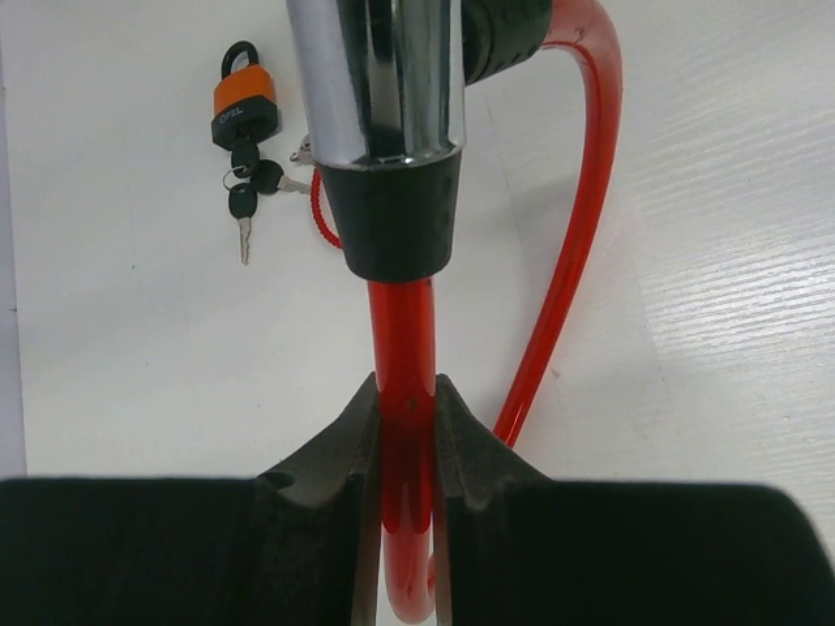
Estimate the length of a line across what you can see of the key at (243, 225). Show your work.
True size ≈ 5.4 cm
Endpoints: (243, 183), (243, 264)
Apparent size = 264 - 183 = 81 px
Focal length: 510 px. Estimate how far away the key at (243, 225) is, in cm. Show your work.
Depth = focal length × true size / apparent size = 510 × 5.4 / 81 = 34.0 cm
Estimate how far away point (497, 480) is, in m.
0.075
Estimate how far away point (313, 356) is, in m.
0.308
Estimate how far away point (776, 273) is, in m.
0.208
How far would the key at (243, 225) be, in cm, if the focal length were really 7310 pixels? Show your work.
Depth = focal length × true size / apparent size = 7310 × 5.4 / 81 = 487.3 cm
